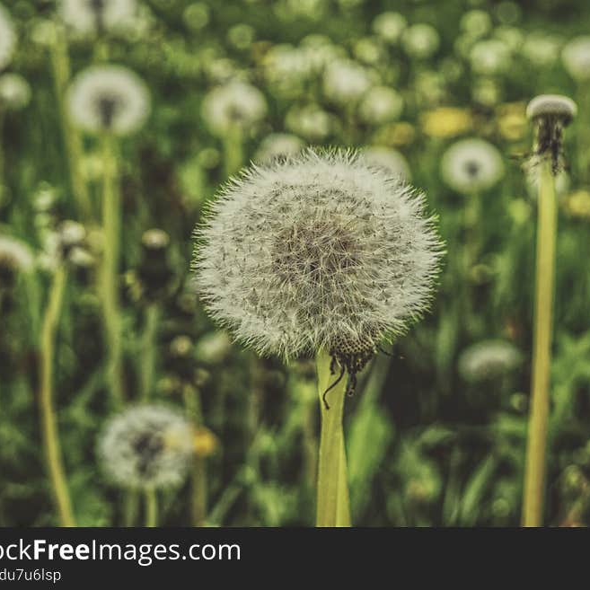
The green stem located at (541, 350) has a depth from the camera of 0.415 m.
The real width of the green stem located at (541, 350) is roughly 0.005 m.
